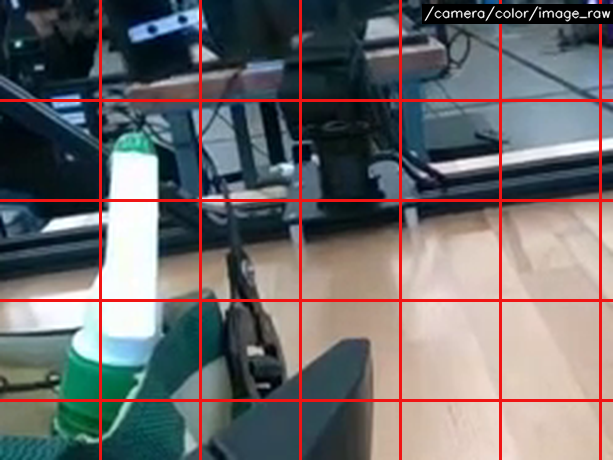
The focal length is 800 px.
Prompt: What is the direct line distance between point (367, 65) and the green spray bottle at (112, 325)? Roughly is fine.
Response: 51 centimeters.

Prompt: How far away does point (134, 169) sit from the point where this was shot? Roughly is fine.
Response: 25 centimeters.

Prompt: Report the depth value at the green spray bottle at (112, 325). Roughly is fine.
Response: 24 centimeters.

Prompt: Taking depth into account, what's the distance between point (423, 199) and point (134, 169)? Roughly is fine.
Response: 52 centimeters.

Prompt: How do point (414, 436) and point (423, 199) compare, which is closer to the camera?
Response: Point (414, 436).

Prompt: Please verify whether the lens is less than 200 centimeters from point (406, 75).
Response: Yes.

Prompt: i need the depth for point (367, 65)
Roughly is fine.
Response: 70 centimeters.

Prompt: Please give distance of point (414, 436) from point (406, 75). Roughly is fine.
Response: 41 centimeters.

